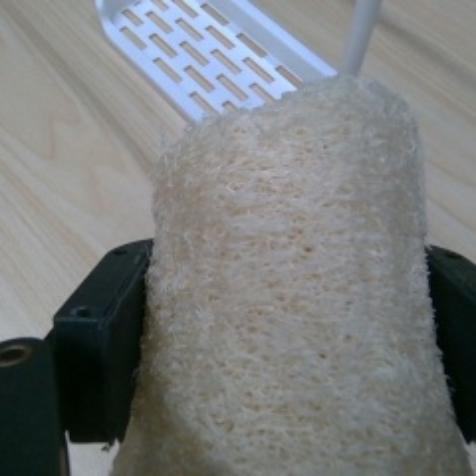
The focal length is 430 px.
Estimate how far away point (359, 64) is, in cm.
14.9
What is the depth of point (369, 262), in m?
0.07
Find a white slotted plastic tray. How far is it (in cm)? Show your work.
Pixel: (221, 60)
Edges: (131, 60), (322, 60)
Span in the image = 322 - 131 = 191 px
True span: about 10.1 cm
Depth = focal length * true span / span in the image = 430 * 10.1 / 191 = 22.7 cm
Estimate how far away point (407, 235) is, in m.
0.08
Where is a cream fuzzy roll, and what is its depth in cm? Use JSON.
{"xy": [292, 381], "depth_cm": 6.3}
